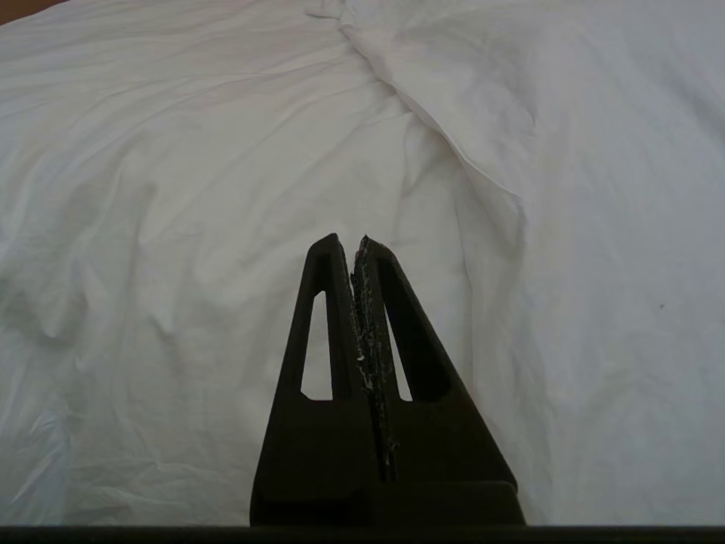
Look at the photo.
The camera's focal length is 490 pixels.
The distance between the lens and the creased duvet at (97, 249) is 34.3 centimeters.
The distance between the lens and the spot at pixel (284, 309) is 31.8 centimeters.
A straight line from the spot at pixel (81, 88) to the creased duvet at (97, 249) would be 22.2 centimeters long.
From where the picture was taken, the spot at pixel (217, 282) is about 31.2 centimeters away.
Between the spot at pixel (195, 468) and the spot at pixel (31, 399), the greater distance from the camera belongs to the spot at pixel (31, 399).
The spot at pixel (497, 395) is at a depth of 29.8 centimeters.
In camera coordinates, the spot at pixel (578, 158) has a depth of 31.8 centimeters.
